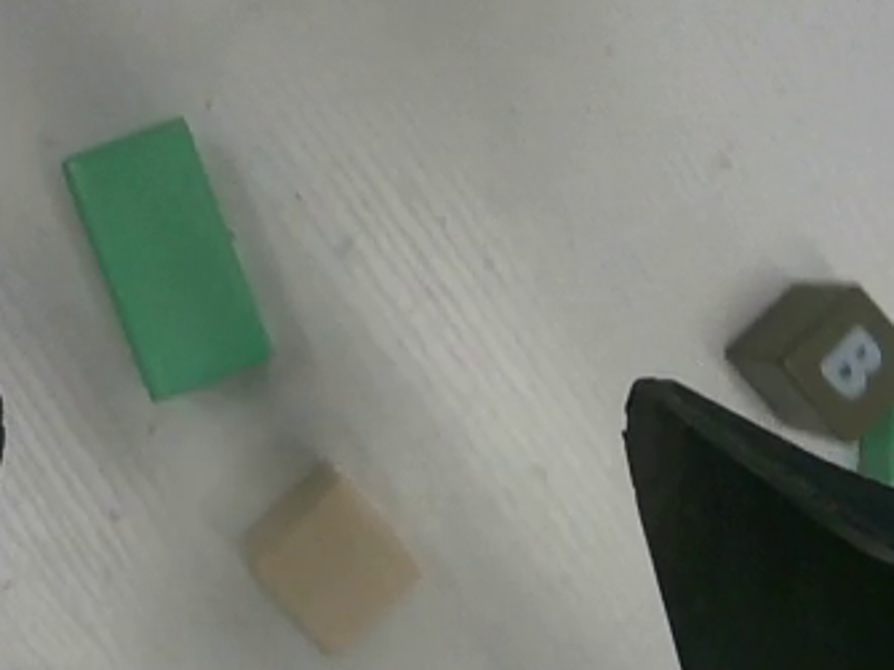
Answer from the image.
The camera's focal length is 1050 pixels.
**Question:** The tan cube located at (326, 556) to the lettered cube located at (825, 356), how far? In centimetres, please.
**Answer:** About 13.1 centimetres

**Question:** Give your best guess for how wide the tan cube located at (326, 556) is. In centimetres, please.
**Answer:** About 3.8 centimetres

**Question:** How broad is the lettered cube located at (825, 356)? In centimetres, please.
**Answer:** About 3.7 centimetres

